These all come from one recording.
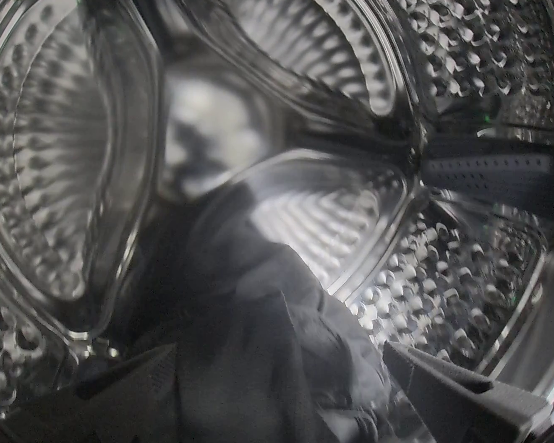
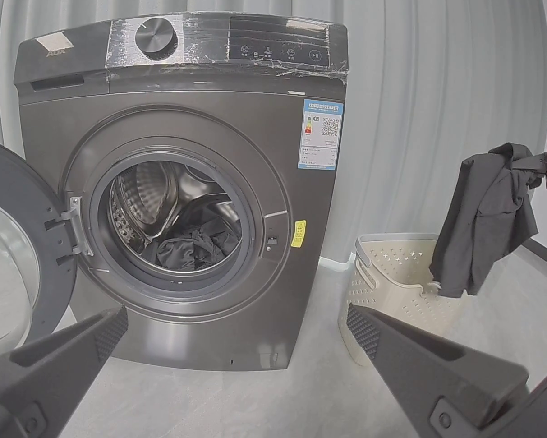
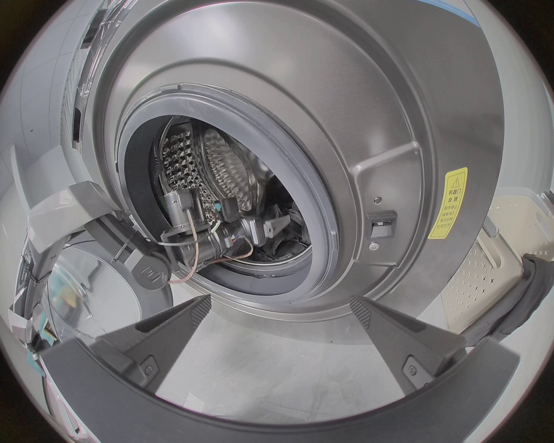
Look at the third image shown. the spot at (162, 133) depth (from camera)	16.8 centimetres
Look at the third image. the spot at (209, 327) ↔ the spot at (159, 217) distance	56.0 centimetres
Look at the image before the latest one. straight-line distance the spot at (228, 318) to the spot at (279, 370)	30.5 centimetres
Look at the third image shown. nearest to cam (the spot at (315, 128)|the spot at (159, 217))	The spot at (315, 128)
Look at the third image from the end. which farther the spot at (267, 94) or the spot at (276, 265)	The spot at (276, 265)
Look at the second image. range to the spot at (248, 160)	37.1 centimetres
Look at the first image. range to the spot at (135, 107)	12.4 centimetres
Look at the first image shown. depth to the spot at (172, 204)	15.7 centimetres
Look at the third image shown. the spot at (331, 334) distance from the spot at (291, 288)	20.1 centimetres
